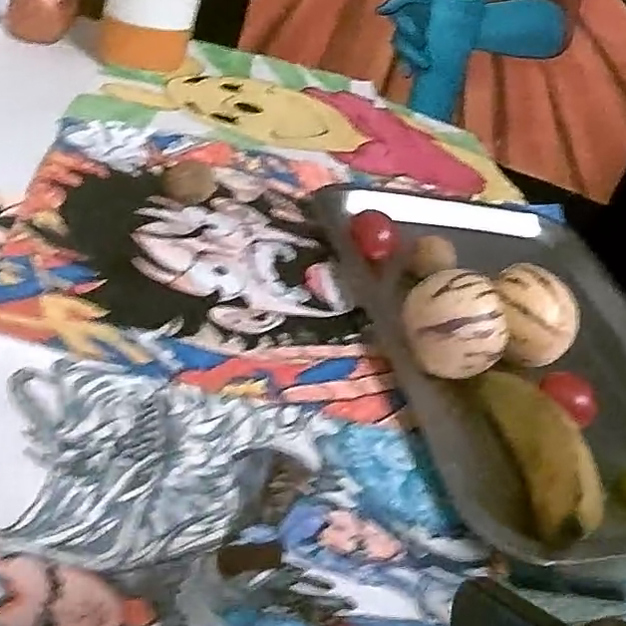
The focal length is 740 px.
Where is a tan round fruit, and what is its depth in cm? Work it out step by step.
Position in the image: (455, 322)
Opposite edges: (431, 275), (480, 372)
Size in pixels = sqrt((480 - 431)**2 + (372 - 275)**2) = 109 px
Real size ~ 5.0 cm
Distance = focal length * real size / size in pixels = 740 * 5.0 / 109 = 33.9 cm
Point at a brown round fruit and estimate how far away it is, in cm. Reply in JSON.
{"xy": [39, 16], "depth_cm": 57.8}
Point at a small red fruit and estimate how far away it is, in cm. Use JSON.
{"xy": [559, 385], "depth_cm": 32.7}
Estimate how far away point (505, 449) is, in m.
0.312
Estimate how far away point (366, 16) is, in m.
0.832
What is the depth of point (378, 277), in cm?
40.4
